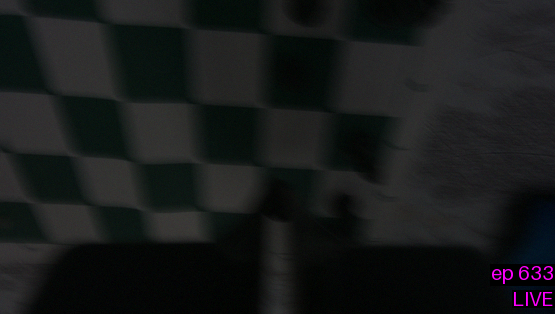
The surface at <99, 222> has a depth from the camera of 19.1 centimeters.
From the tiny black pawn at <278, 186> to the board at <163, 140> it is 7.1 centimeters.
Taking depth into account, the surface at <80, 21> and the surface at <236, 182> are 11.3 centimeters apart.
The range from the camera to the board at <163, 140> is 16.1 centimeters.
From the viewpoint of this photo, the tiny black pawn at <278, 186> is 15.0 centimeters away.
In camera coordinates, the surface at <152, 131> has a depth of 15.8 centimeters.
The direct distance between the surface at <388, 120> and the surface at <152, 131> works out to 13.2 centimeters.
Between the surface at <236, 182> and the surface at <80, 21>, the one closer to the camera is the surface at <80, 21>.
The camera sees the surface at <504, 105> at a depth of 15.6 centimeters.
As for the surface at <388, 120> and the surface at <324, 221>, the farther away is the surface at <324, 221>.
